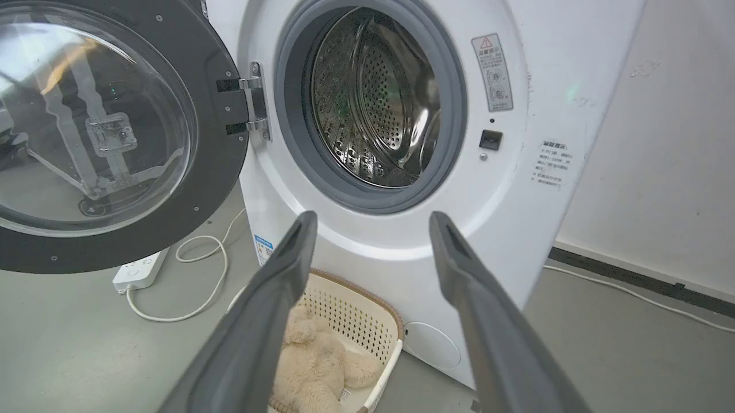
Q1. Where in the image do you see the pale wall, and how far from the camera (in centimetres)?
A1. 660,144, 61.6 cm

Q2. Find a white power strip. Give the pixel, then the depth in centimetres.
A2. 140,271, 76.6 cm

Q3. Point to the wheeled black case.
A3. Not in frame

